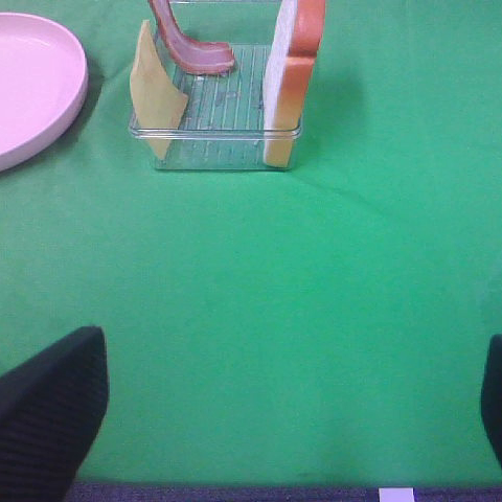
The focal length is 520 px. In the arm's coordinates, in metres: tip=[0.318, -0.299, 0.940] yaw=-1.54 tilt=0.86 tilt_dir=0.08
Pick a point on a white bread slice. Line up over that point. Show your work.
White bread slice: pixel (301, 18)
Spot straight below the gripper: (312, 458)
Offset right in the image ≈ -0.002 m
Offset up in the image ≈ 0.254 m
Image right, in the arm's axes = (cos(yaw), sin(yaw)) = (cos(-1.54), sin(-1.54)) = (0.031, -1.000)
Image up, in the arm's axes = (-sin(yaw), cos(yaw)) = (1.000, 0.031)
Move = offset right × image right + offset up × image up = -0.002 × (0.031, -1.000) + 0.254 × (1.000, 0.031) = (0.254, 0.010) m
New position = tip + move = (0.318, -0.299) + (0.254, 0.010) = (0.572, -0.289) m
Length of the move = √(0.254² + 0.010²) = 0.254 m
Lined up before moving (within 0.02 m)? 0.254 ≥ 0.02, so no
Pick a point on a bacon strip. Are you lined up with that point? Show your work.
Bacon strip: pixel (199, 58)
Spot straight below the gripper: (312, 458)
Offset right in the image ≈ -0.104 m
Offset up in the image ≈ 0.358 m
Image right, in the arm's axes = (cos(yaw), sin(yaw)) = (cos(-1.54), sin(-1.54)) = (0.031, -1.000)
Image up, in the arm's axes = (-sin(yaw), cos(yaw)) = (1.000, 0.031)
Move = offset right × image right + offset up × image up = -0.104 × (0.031, -1.000) + 0.358 × (1.000, 0.031) = (0.355, 0.115) m
New position = tip + move = (0.318, -0.299) + (0.355, 0.115) = (0.673, -0.184) m
Length of the move = √(0.355² + 0.115²) = 0.373 m
Lined up (within 0.02 m)? 0.373 ≥ 0.02, so no
